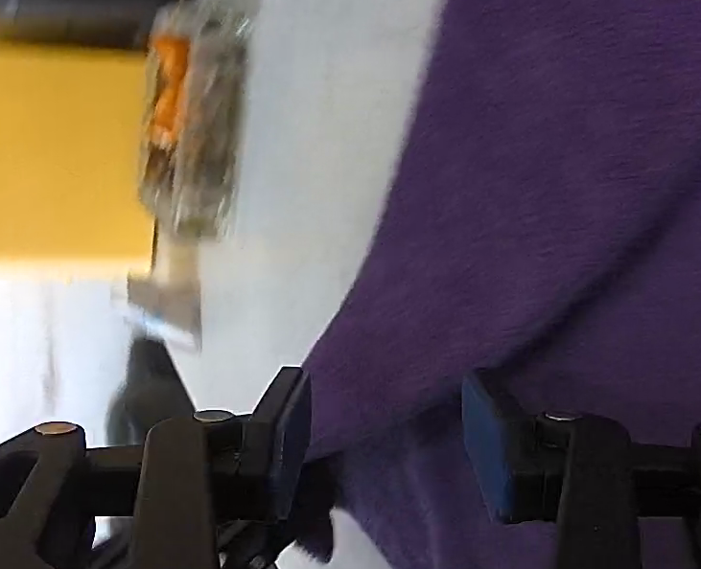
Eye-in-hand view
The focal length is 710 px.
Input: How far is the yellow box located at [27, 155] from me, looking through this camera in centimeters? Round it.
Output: 52 cm.
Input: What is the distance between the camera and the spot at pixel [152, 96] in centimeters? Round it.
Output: 47 cm.
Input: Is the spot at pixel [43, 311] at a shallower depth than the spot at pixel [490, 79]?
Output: Nope.
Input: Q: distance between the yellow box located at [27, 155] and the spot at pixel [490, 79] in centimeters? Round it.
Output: 45 cm.
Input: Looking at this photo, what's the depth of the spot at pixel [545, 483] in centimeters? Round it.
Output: 9 cm.
